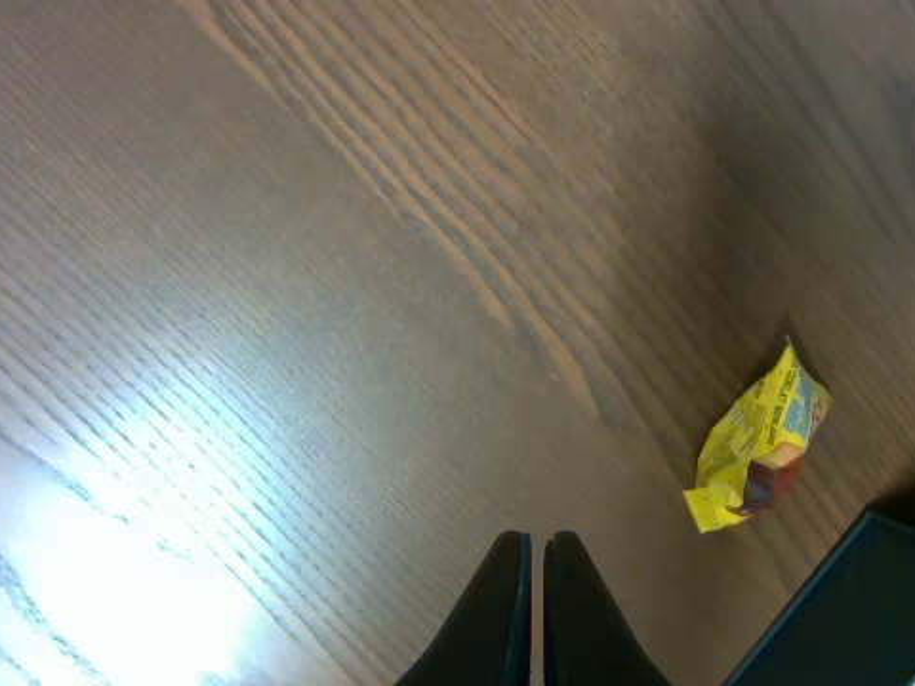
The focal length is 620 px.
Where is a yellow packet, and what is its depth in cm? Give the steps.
Location: (755, 444)
Endpoints: (696, 520), (814, 382)
Apparent size = sqrt((814 - 696)^2 + (520 - 382)^2) = 182 px
Physical size: about 9.2 cm
Depth = focal length * physical size / apparent size = 620 * 9.2 / 182 = 31.3 cm
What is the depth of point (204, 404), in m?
0.28
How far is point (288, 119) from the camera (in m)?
0.29
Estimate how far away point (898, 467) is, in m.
0.35
